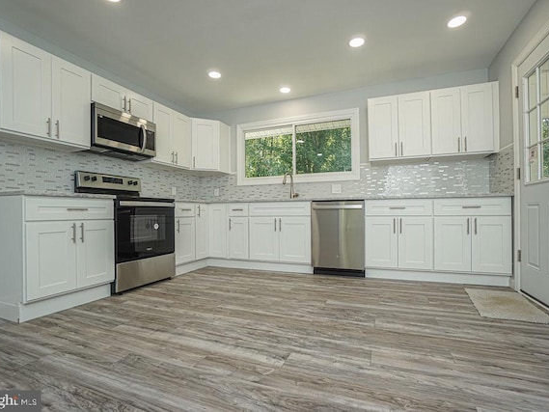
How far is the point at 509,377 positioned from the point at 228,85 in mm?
3922

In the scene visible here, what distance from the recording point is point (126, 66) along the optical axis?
10.8ft

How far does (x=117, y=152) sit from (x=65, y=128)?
1.92 feet

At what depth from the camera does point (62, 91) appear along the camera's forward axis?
2.58 meters

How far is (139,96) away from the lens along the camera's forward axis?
11.1 feet

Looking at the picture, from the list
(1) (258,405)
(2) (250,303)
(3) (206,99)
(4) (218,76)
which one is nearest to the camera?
(1) (258,405)

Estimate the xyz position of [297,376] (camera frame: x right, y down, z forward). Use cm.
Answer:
(11, 81, 131)

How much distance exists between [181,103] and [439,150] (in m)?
3.82

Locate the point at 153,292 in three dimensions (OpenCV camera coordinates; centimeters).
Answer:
(-120, 87, 282)

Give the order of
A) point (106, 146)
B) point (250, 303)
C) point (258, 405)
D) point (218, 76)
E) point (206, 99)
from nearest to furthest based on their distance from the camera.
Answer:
point (258, 405), point (250, 303), point (106, 146), point (218, 76), point (206, 99)

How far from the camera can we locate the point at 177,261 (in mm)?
3518

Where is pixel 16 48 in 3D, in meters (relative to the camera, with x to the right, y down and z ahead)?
(-2.05, -1.25, 2.27)

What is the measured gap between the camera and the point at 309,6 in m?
2.29

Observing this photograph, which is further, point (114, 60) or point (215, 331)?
point (114, 60)

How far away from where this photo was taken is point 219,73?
348cm

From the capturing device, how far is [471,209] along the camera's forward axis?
113 inches

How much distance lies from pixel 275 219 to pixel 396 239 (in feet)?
5.01

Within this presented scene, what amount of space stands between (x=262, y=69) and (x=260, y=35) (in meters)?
0.67

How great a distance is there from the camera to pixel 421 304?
7.55ft

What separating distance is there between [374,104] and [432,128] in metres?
0.76

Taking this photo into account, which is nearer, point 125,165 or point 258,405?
point 258,405

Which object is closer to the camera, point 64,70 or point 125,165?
point 64,70

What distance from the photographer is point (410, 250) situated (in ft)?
10.2
